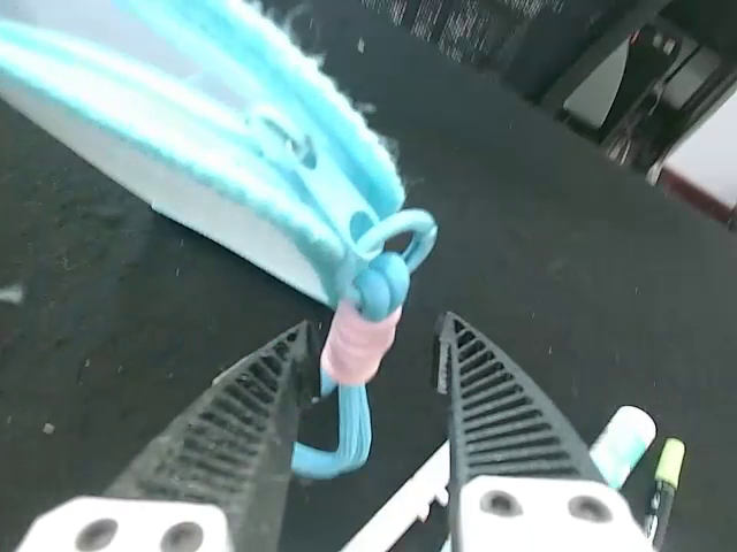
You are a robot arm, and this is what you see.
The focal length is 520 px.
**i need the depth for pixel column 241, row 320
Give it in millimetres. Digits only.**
269

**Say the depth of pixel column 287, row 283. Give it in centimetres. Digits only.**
28.9

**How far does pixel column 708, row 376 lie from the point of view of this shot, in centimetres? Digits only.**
33.0

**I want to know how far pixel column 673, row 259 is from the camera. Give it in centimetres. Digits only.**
38.9

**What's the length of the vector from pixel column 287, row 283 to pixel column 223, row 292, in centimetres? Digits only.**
3.4

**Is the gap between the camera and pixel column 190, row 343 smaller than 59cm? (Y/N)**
Y

